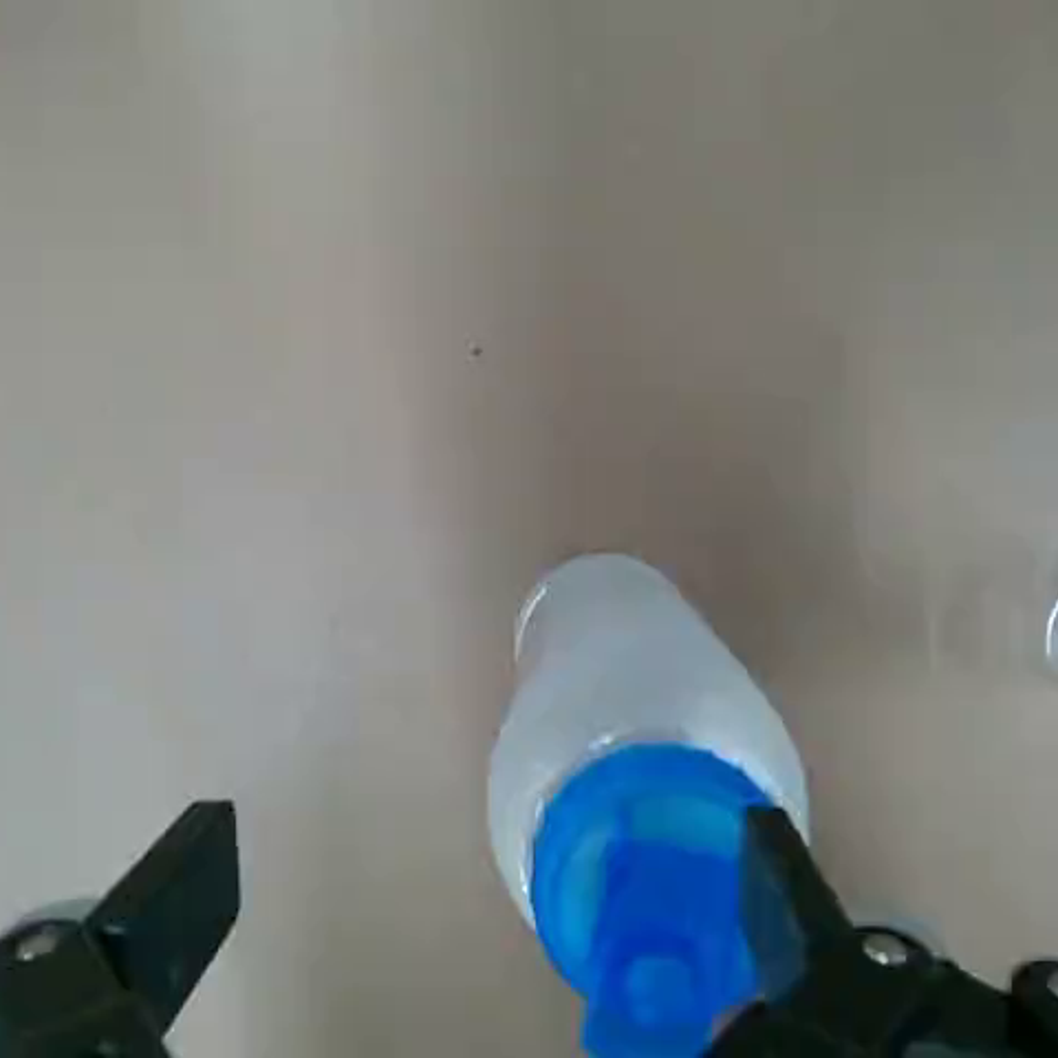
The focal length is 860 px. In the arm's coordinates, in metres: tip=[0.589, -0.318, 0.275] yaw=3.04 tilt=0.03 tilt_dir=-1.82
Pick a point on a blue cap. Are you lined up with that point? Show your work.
Blue cap: at (635, 904)
Spot straight below the gripper: (530, 588)
Error right in the image ≈ 0.026 m
Error up in the image ≈ -0.019 m
Image right, in the arm's axes = (cos(yaw), sin(yaw)) = (cos(3.04), sin(3.04)) = (-0.995, 0.101)
Image up, in the arm's axes = (-sin(yaw), cos(yaw)) = (-0.101, -0.995)
Move = error right × image right + error up × image up = 0.026 × (-0.995, 0.101) + (-0.019) × (-0.101, -0.995) = (-0.024, 0.022) m
Goal = tip + move = (0.589, -0.318) + (-0.024, 0.022) = (0.565, -0.296) m
Distance to move = √((-0.024)² + 0.022²) = 0.033 m
Lined up (within 0.02 m)? 0.033 ≥ 0.02, so no
